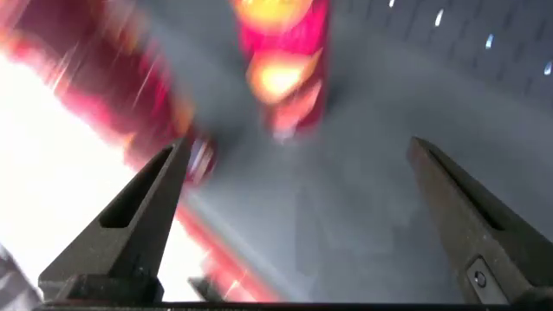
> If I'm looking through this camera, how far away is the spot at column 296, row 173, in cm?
24.9cm.
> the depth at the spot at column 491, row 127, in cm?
25.7cm.
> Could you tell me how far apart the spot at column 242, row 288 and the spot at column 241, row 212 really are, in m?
0.060m.
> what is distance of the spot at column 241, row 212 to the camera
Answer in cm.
23.6cm.
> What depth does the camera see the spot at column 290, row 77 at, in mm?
193mm.
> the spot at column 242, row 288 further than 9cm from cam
Yes.
